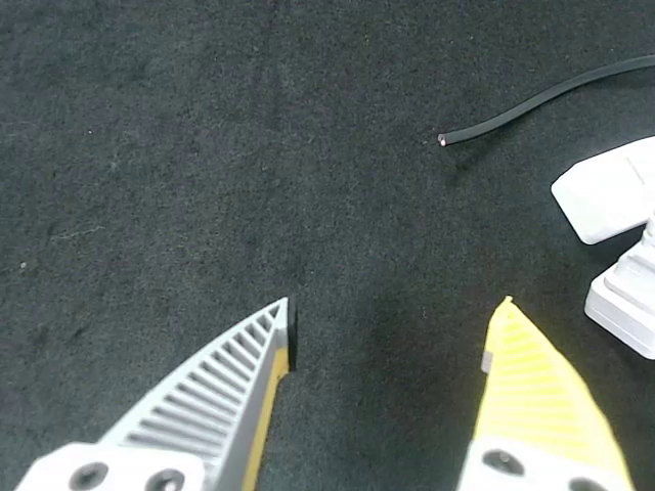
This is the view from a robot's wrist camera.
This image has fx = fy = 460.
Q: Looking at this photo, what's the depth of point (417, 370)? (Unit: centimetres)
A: 16.4 centimetres from the camera.
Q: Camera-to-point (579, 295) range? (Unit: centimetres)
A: About 17.2 centimetres.
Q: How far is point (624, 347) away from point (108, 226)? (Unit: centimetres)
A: The distance is about 19.5 centimetres.
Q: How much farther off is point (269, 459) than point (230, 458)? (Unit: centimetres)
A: Just about 7.4 centimetres.
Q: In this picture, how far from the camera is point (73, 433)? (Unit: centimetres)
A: It's roughly 15.7 centimetres from the lens.
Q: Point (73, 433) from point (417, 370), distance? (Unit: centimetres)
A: ~11.9 centimetres
